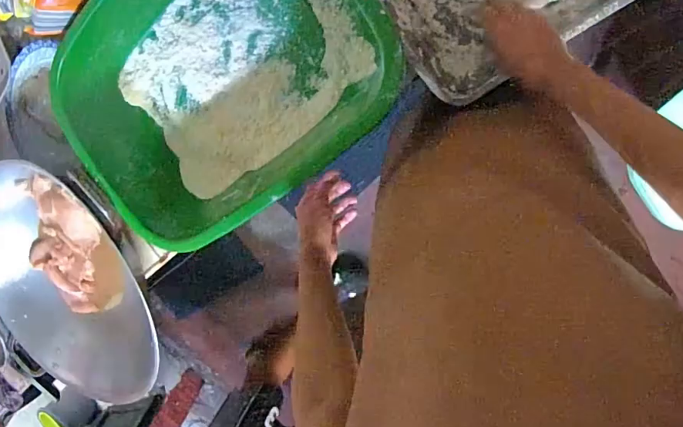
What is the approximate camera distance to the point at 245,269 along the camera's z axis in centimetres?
176.8

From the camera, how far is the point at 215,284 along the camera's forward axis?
181.6 centimetres

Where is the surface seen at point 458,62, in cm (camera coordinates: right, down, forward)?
(15.7, -21.2, 62.1)

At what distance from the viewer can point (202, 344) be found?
195.5 cm

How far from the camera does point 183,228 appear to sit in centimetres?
57.0

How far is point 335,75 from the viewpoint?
1.759ft

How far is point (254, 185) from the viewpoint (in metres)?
0.53

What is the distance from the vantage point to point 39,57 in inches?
23.04

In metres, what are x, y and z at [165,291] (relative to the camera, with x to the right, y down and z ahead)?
(-0.739, 0.312, 1.854)

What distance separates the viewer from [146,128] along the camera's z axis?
0.60m

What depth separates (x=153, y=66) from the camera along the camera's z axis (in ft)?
1.89

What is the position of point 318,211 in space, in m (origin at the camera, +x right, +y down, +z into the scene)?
(-0.033, -0.002, 0.669)

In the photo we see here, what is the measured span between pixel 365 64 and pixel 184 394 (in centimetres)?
179.3
